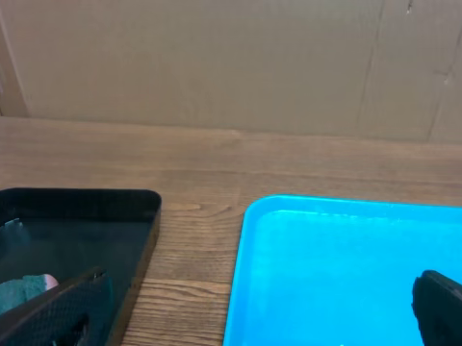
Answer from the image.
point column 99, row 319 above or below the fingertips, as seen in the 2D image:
below
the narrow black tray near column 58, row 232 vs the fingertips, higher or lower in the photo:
higher
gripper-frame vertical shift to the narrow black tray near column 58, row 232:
down: 5.3 inches
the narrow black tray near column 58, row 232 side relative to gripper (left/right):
left
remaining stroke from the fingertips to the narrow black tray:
8.1 inches
